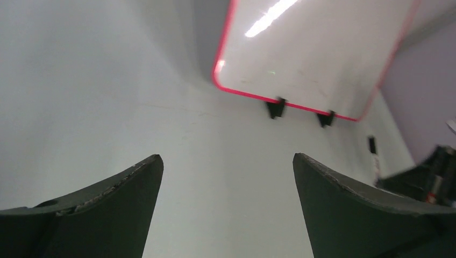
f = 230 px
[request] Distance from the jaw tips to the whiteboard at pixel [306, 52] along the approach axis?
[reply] roughly 259 millimetres
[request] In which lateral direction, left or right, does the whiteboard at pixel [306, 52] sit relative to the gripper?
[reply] right
